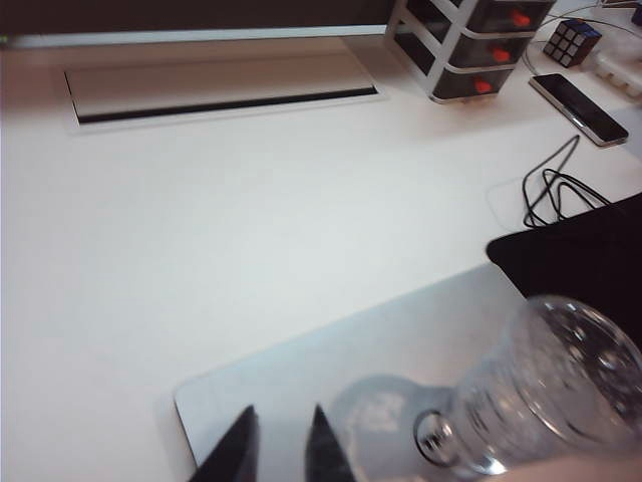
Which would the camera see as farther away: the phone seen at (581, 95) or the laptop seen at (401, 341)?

The phone

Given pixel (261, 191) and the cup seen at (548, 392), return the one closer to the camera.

The cup seen at (548, 392)

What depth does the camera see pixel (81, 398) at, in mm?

311 mm

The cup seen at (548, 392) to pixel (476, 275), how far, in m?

0.210 m

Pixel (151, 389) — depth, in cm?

32.6 cm

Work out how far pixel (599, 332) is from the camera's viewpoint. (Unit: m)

0.267 m

